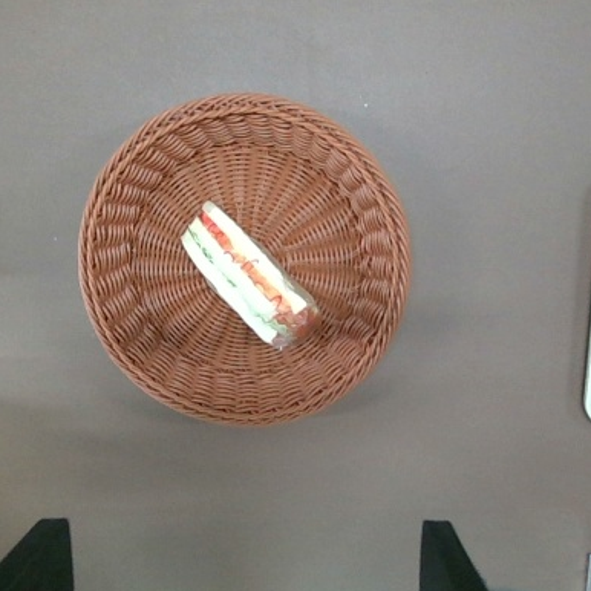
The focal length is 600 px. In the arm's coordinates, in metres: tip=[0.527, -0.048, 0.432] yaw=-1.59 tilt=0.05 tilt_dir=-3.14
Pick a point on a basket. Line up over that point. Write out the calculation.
Basket: at (282, 169)
Spot straight below the gripper: (276, 321)
Gap right in the image ≈ 0.005 m
Gap up in the image ≈ 0.121 m
Image right, in the arm's axes = (cos(yaw), sin(yaw)) = (cos(-1.59), sin(-1.59)) = (-0.019, -1.000)
Image up, in the arm's axes = (-sin(yaw), cos(yaw)) = (1.000, -0.019)
Move = gap right × image right + gap up × image up = 0.005 × (-0.019, -1.000) + 0.121 × (1.000, -0.019) = (0.121, -0.007) m
Goal = tip + move = (0.527, -0.048) + (0.121, -0.007) = (0.648, -0.055) m
Length of the move = √(0.121² + (-0.007)²) = 0.121 m
Lined up before moving (within 0.02 m)? 0.121 ≥ 0.02, so no
